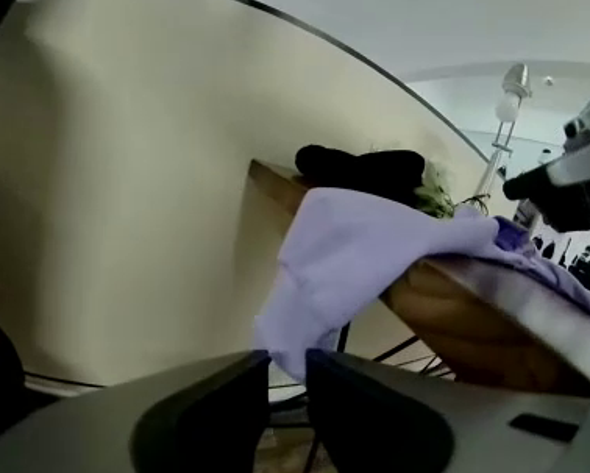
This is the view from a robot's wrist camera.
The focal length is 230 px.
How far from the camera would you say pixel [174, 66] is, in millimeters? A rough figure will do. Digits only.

288

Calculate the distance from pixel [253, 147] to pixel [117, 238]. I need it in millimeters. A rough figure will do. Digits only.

283

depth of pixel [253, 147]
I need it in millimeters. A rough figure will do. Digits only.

382

